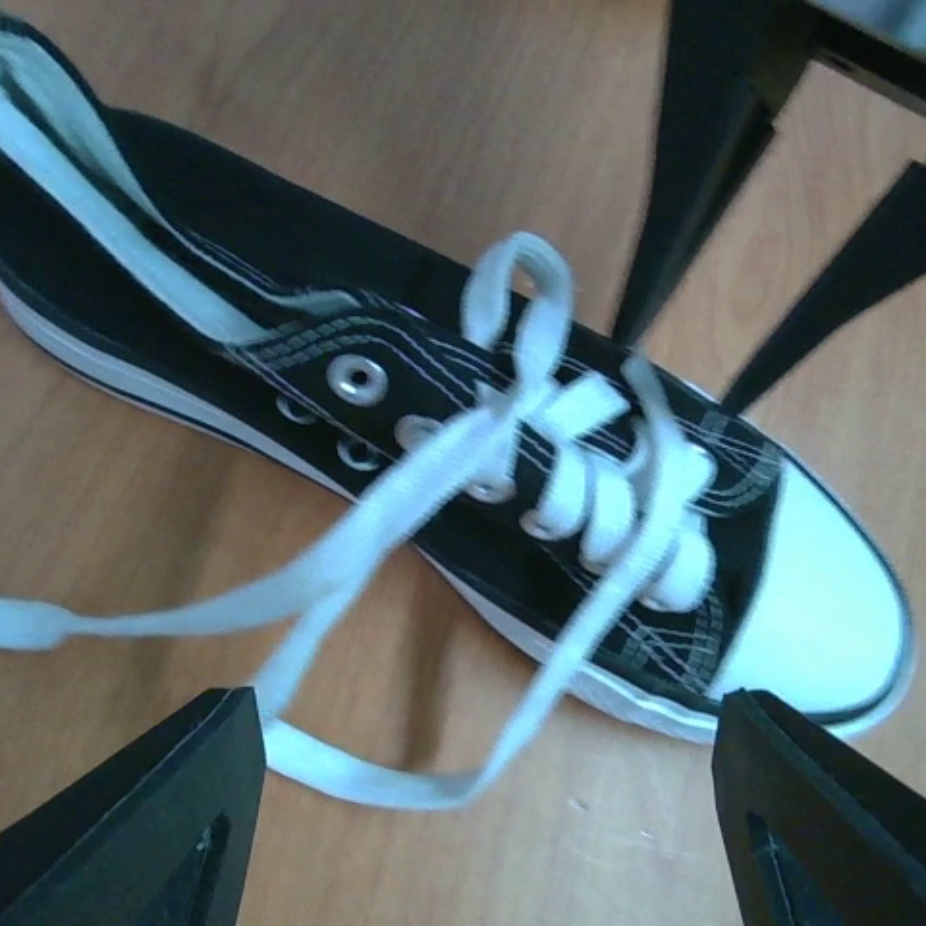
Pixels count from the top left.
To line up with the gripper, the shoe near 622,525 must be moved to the left in this image.
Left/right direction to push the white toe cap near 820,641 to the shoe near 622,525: left.
